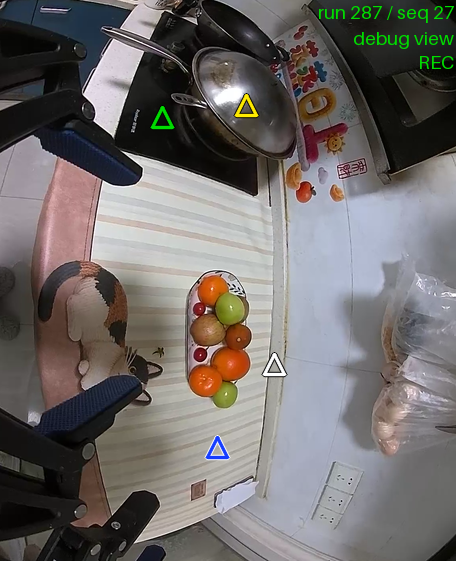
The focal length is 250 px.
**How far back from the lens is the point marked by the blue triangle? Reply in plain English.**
Looking through the camera, the point marked by the blue triangle is about 0.533m away.

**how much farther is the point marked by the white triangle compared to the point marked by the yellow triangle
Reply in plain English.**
Taking the point marked by the yellow triangle as the reference, the point marked by the white triangle is farther away by 0.251m.

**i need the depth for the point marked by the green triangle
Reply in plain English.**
The point marked by the green triangle has a depth from the camera of 0.458m.

